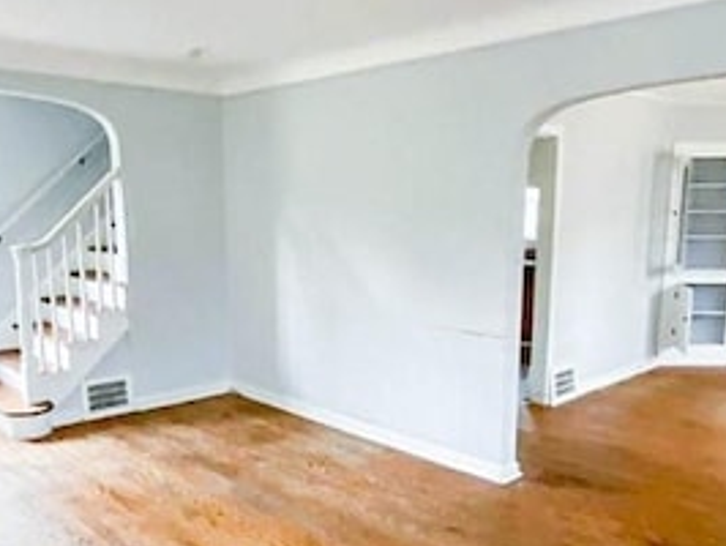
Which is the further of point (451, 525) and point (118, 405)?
point (118, 405)

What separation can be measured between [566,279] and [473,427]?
1959 millimetres

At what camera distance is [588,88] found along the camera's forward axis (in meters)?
3.40

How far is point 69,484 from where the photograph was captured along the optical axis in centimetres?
379

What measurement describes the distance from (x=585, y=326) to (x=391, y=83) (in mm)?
2682

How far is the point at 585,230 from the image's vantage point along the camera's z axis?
18.5 ft

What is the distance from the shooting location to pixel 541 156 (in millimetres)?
5377

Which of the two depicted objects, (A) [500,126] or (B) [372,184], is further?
(B) [372,184]

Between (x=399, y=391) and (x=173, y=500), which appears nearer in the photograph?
(x=173, y=500)

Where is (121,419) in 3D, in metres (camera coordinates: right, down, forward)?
(-1.70, 1.05, 4.95)

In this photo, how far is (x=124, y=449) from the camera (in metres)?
4.36

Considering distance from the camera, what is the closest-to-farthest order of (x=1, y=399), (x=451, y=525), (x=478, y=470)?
(x=451, y=525), (x=478, y=470), (x=1, y=399)

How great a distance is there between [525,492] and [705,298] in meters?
4.13

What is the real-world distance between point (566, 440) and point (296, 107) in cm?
282

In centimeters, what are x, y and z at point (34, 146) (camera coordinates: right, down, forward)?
(-252, -93, 562)

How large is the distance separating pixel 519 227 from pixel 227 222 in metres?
2.55

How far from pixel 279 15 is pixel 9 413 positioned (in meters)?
3.00

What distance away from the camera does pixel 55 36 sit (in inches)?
164

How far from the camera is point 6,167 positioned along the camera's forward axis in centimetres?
549

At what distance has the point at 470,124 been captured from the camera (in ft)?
12.7

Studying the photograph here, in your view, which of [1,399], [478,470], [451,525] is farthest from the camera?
[1,399]

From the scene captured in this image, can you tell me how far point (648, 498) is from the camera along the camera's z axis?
11.9 feet

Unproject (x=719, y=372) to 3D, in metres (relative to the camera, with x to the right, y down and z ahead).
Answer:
(3.28, 0.95, 6.47)
